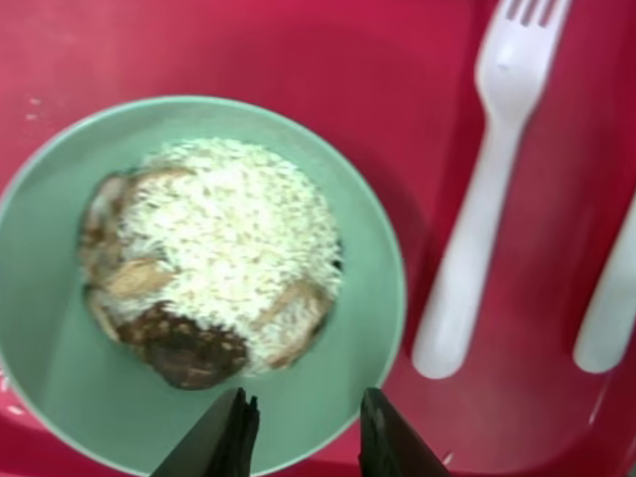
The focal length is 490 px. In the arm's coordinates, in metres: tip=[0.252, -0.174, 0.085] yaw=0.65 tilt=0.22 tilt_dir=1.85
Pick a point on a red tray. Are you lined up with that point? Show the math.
Red tray: pixel (11, 51)
Spot straight below the gripper: (287, 283)
Gap right in the image ≈ -0.093 m
Gap up in the image ≈ 0.077 m
Image right, in the arm's axes = (cos(yaw), sin(yaw)) = (cos(0.65), sin(0.65)) = (0.796, 0.605)
Image up, in the arm's axes = (-sin(yaw), cos(yaw)) = (-0.605, 0.796)
Move = gap right · image right + gap up · image up = -0.093 · (0.796, 0.605) + 0.077 · (-0.605, 0.796) = (-0.121, 0.005) m
Goal = tip + move = (0.252, -0.174) + (-0.121, 0.005) = (0.131, -0.169) m
Length of the move = √((-0.121)² + 0.005²) = 0.121 m
Lined up (within 0.02 m)? 0.121 ≥ 0.02, so no
